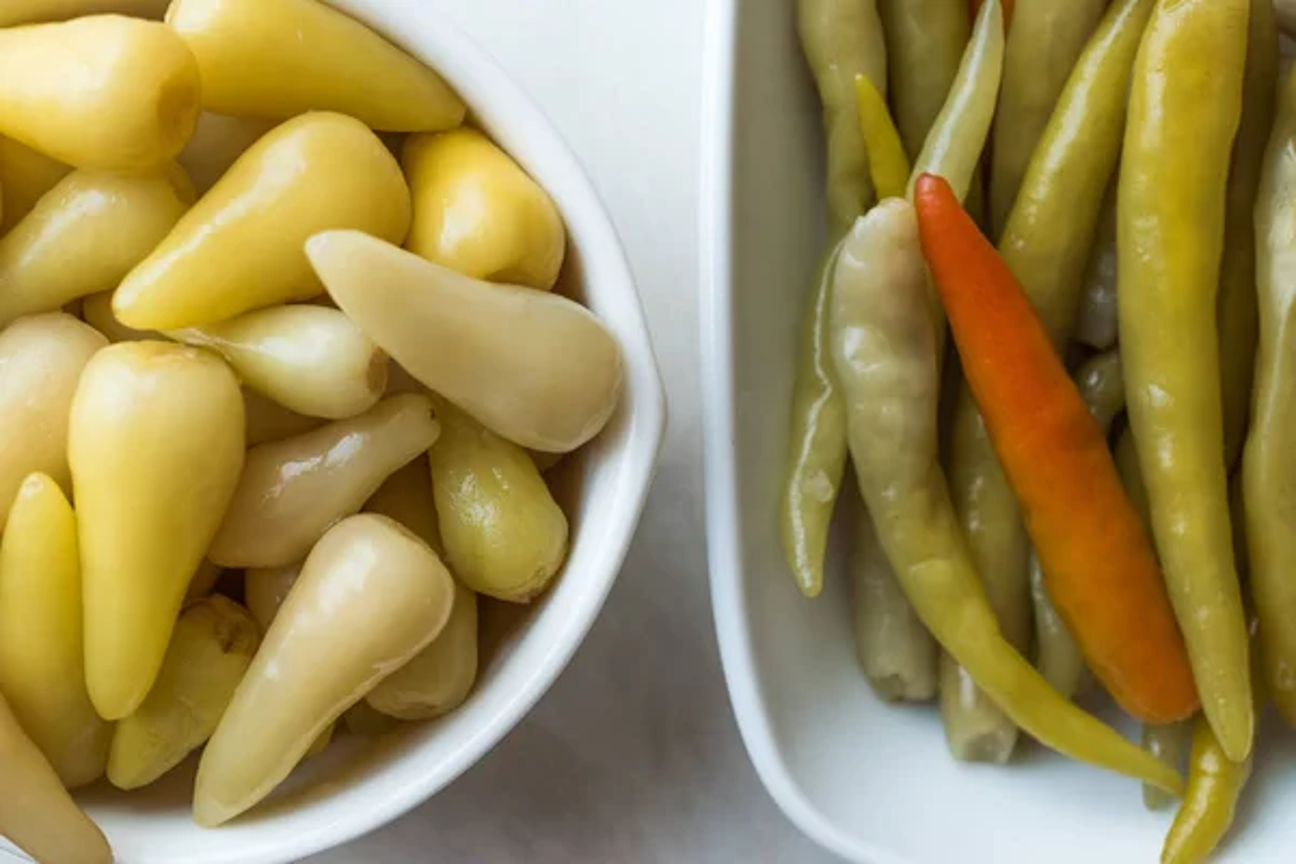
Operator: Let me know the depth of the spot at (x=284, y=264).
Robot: 0.26 metres from the camera.
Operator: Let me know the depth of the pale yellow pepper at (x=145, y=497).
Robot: 0.26 metres from the camera.
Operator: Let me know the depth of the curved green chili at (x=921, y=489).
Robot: 0.29 metres from the camera.
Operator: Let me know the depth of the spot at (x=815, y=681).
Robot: 0.30 metres from the camera.
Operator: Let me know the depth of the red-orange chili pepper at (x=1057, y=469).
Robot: 0.29 metres from the camera.
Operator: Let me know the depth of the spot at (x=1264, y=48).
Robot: 0.29 metres from the camera.
